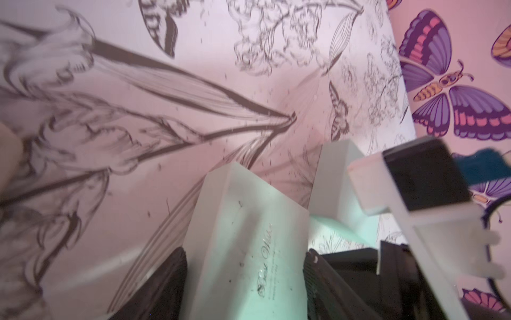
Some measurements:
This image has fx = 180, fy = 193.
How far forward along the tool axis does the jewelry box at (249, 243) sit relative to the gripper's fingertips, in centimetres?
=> 1.1 centimetres.
